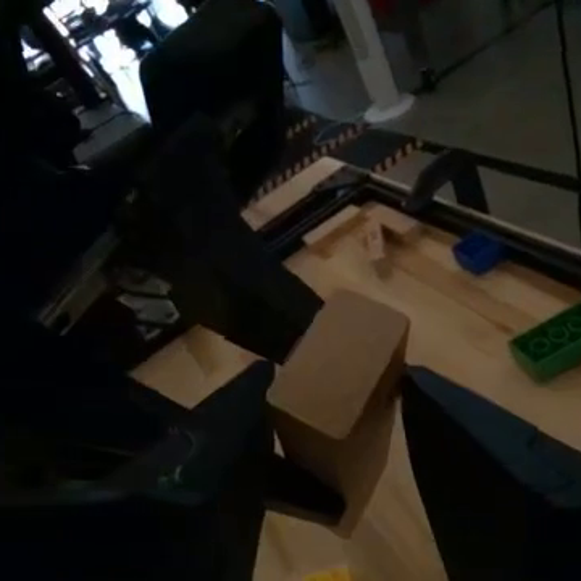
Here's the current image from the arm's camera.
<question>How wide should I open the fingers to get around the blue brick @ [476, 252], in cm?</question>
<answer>3.7cm</answer>
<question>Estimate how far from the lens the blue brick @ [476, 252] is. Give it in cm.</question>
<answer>48.5cm</answer>
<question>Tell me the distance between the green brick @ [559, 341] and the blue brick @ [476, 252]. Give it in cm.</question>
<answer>13.5cm</answer>
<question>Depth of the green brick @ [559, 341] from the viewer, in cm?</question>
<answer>37.3cm</answer>
